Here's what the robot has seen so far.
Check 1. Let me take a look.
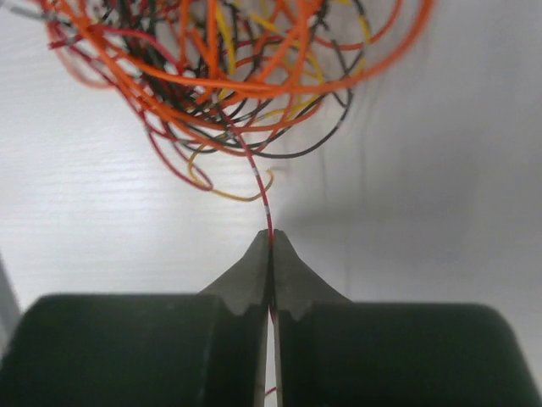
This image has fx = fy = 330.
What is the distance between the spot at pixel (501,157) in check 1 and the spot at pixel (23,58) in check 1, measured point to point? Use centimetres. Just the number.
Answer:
23
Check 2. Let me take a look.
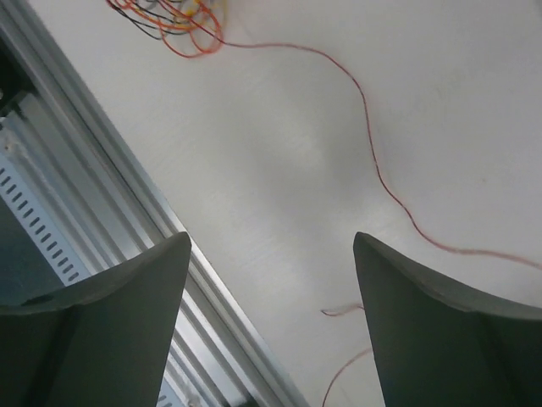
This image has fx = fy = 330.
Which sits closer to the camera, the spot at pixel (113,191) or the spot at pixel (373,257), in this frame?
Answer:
spot at pixel (373,257)
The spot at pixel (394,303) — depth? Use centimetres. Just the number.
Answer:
10
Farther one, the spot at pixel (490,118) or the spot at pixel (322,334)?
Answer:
spot at pixel (322,334)
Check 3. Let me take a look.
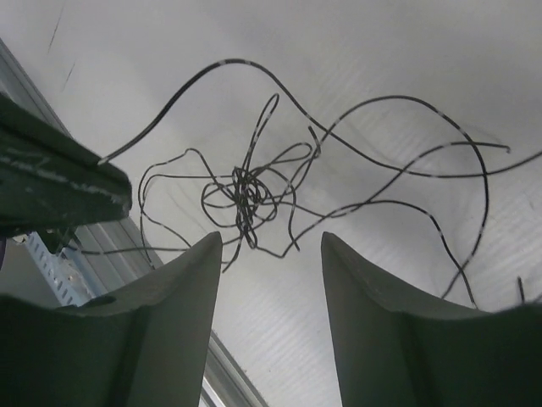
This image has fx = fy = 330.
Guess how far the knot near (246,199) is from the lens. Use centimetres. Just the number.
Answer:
24
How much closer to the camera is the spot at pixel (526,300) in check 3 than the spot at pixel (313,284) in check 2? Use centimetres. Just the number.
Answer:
16
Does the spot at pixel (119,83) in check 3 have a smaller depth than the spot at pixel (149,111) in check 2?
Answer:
yes
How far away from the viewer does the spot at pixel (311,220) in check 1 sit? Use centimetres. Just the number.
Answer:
15
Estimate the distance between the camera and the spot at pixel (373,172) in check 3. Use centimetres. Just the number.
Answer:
19
